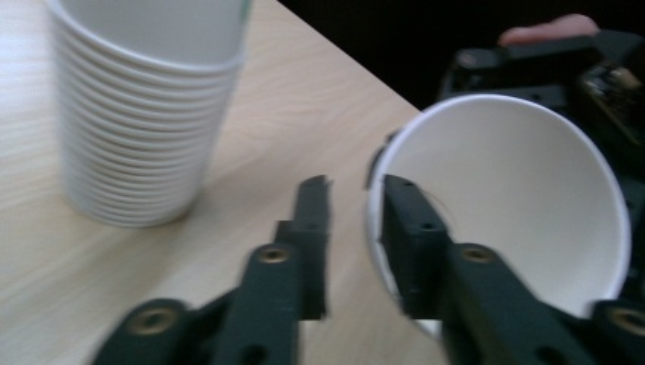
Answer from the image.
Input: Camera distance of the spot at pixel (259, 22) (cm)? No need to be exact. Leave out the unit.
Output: 45
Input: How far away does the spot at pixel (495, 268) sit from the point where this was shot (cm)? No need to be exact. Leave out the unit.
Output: 6
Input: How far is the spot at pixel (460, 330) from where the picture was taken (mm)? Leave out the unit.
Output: 65
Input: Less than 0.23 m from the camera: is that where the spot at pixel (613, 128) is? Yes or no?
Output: Yes
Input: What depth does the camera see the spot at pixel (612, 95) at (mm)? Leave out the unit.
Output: 124
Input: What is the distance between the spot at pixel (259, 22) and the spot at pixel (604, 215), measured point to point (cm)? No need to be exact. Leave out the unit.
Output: 45
